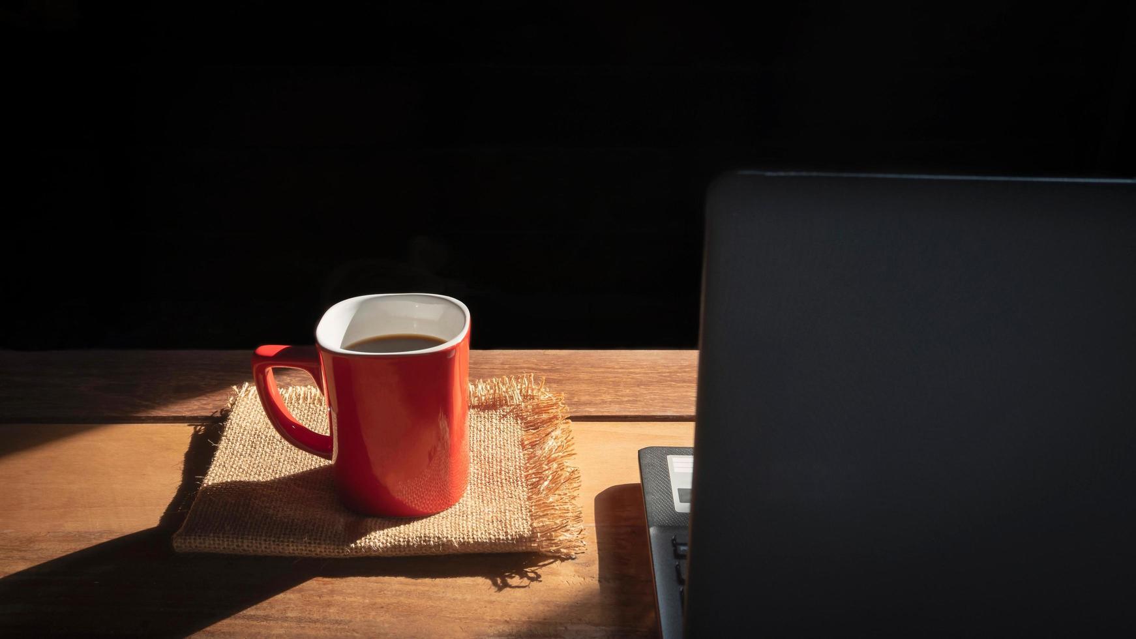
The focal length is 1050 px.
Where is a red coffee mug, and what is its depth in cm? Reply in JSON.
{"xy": [384, 402], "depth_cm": 53.8}
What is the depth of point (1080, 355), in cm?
39.1
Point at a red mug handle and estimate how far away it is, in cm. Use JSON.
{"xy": [277, 402], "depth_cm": 57.8}
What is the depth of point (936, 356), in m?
0.393
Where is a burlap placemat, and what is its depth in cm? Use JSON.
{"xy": [321, 527], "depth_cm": 55.8}
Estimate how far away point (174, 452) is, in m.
0.643
